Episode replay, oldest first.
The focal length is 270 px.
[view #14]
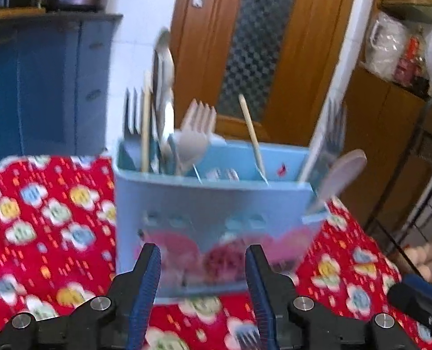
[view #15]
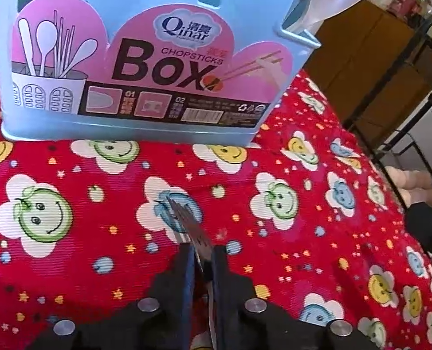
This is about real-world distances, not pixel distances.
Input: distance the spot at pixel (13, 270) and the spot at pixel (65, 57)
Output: The real-world distance between the spot at pixel (13, 270) and the spot at pixel (65, 57) is approximately 10.3 centimeters.
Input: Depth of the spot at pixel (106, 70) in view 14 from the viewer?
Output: Relative to the camera, the spot at pixel (106, 70) in view 14 sits at a depth of 124.0 centimeters.
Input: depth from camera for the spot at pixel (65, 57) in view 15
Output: The spot at pixel (65, 57) in view 15 lies at roughly 10.9 centimeters from the camera.
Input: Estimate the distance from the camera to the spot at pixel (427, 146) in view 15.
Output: The camera is separated from the spot at pixel (427, 146) in view 15 by 54.0 centimeters.
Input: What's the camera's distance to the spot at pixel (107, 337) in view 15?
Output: The distance from the camera to the spot at pixel (107, 337) in view 15 comes out to 6.0 centimeters.
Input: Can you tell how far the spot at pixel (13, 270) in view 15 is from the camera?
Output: The z-distance from the camera to the spot at pixel (13, 270) in view 15 is 9.3 centimeters.
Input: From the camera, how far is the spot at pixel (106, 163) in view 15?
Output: In camera coordinates, the spot at pixel (106, 163) in view 15 has a depth of 13.8 centimeters.
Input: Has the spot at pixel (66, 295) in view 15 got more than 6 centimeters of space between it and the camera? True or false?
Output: True
